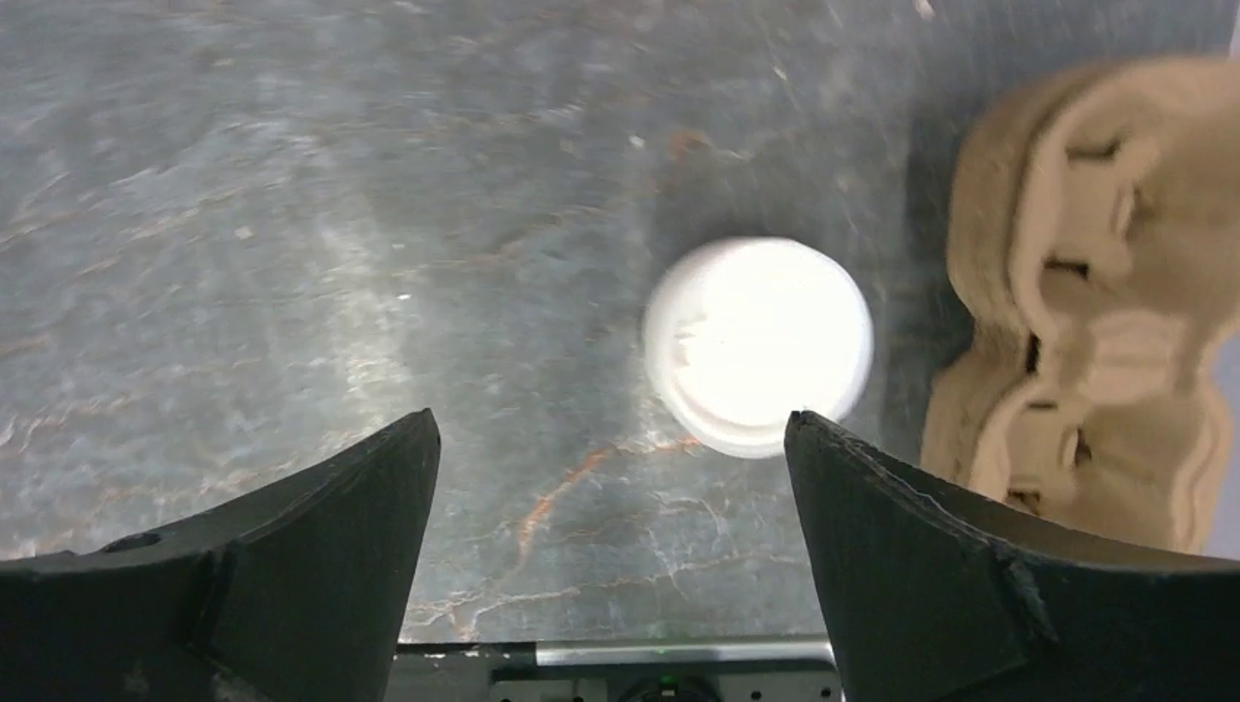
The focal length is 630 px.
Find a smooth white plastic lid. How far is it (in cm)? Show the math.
Position in the image: (759, 329)
Edge pixels: (661, 396), (854, 283)
Span in pixels = sqrt((854 - 661)**2 + (396 - 283)**2) = 224 px
True span ~ 9.3 cm
Distance = focal length * true span / span in pixels = 630 * 9.3 / 224 = 26.2 cm
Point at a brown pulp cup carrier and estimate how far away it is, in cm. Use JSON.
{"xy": [1078, 423], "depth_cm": 29.3}
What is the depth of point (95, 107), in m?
0.282
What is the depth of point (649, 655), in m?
0.356
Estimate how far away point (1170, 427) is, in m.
0.260
